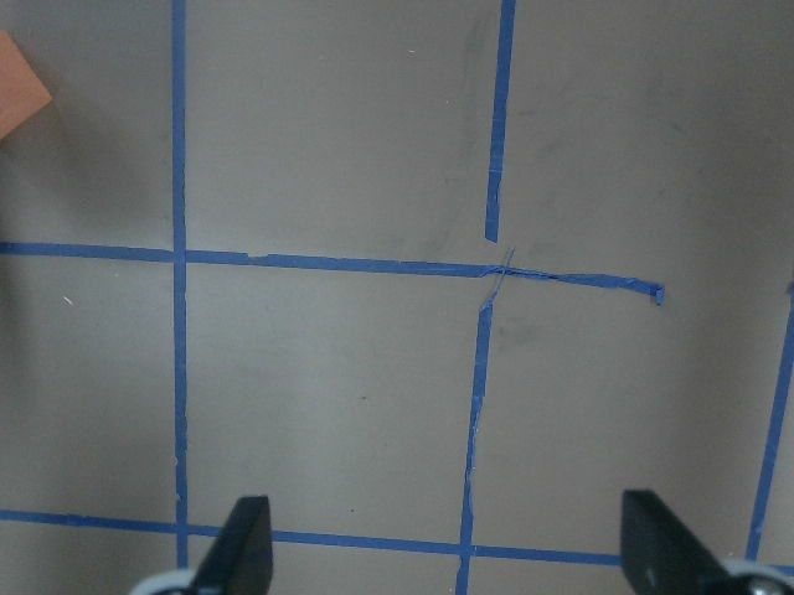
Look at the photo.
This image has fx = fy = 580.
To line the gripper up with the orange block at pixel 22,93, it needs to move 29 cm left.
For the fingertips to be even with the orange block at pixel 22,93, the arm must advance 27 cm.
